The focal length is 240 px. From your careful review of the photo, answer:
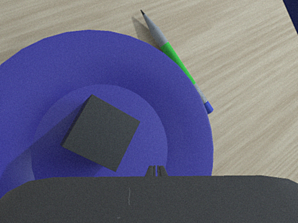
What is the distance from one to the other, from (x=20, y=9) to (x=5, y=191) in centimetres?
15.0

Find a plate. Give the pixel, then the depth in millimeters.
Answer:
[115,77], 223 millimeters

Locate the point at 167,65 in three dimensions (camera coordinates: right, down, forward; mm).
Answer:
(18, -46, 235)

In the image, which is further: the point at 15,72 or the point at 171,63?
the point at 171,63

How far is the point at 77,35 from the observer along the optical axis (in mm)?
203

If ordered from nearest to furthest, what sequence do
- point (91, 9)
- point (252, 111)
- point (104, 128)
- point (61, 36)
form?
point (104, 128)
point (61, 36)
point (91, 9)
point (252, 111)

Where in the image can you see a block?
(101, 133)

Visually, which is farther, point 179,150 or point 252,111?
point 252,111

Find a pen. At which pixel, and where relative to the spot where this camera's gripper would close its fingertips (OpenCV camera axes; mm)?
[173,56], offset (21, -89, 113)

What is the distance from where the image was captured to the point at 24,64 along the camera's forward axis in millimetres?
187

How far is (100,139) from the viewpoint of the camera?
0.567ft

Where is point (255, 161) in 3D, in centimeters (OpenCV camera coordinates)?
(12.9, 6.0, 28.7)

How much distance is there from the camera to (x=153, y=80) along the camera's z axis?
0.233m

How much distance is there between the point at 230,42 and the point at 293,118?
5.36 inches

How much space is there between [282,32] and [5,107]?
342mm

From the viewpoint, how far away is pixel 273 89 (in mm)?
310

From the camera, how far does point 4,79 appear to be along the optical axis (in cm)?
18.0

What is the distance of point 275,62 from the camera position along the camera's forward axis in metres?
0.315

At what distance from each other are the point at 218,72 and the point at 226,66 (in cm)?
1.5

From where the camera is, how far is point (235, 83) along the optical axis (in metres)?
0.286
